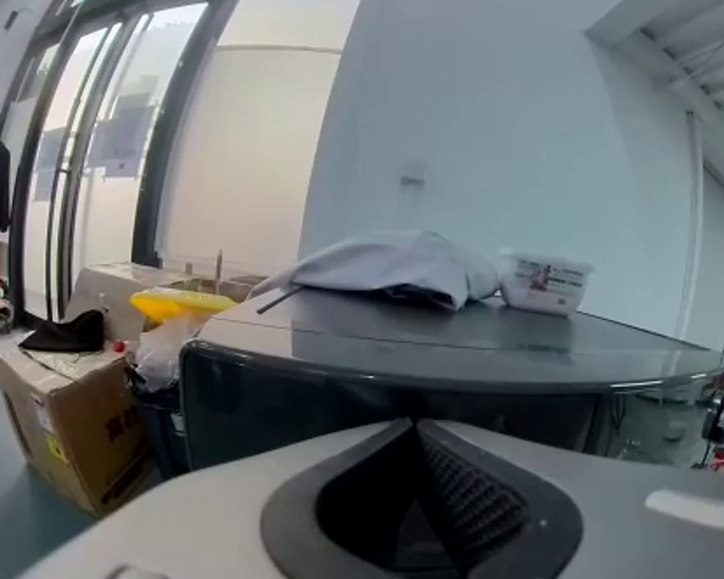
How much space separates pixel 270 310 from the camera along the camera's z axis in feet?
0.541

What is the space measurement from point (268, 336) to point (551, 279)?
0.412 m

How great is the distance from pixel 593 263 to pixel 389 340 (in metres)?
1.350

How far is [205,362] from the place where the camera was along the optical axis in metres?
0.108

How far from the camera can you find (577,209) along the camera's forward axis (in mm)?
922

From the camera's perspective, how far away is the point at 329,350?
0.125m

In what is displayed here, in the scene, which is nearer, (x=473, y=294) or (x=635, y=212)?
(x=473, y=294)

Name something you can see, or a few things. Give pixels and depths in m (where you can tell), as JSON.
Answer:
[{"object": "white cloth", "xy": [380, 266], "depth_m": 0.288}, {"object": "cardboard box", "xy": [65, 413]}, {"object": "white tub", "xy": [548, 279], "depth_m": 0.353}]

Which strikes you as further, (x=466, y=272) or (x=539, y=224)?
(x=539, y=224)

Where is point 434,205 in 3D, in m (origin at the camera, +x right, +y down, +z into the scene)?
(0.263, -0.316, 0.932)

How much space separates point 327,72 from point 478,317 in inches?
59.07

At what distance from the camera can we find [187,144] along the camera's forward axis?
4.001ft

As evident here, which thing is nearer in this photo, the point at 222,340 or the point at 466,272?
the point at 222,340

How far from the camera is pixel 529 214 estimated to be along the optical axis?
93.0 centimetres

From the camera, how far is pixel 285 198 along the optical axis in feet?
4.084

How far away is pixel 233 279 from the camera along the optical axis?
1347 mm

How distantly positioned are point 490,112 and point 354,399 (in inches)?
47.32

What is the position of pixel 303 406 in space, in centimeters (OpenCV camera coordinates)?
(-2.7, 5.1, 11.2)
